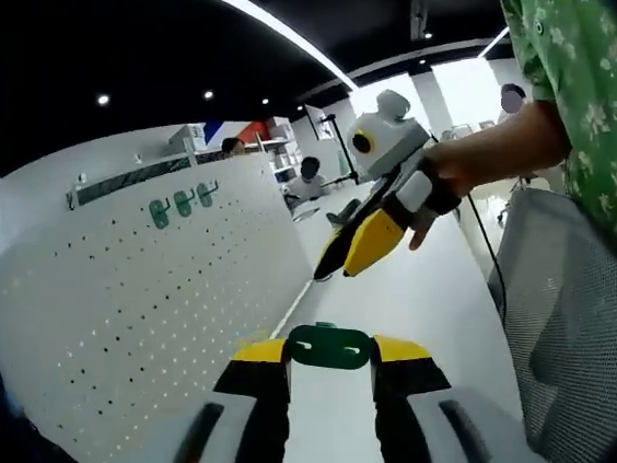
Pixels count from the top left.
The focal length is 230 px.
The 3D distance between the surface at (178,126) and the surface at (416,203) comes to 12.6ft.
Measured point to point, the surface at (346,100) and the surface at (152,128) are 14.7ft apart.
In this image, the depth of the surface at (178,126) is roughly 9.6ft.
